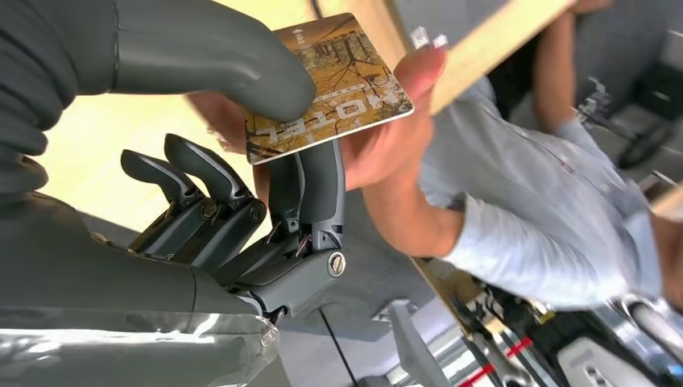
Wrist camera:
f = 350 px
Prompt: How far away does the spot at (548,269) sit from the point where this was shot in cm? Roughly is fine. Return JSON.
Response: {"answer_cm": 43}

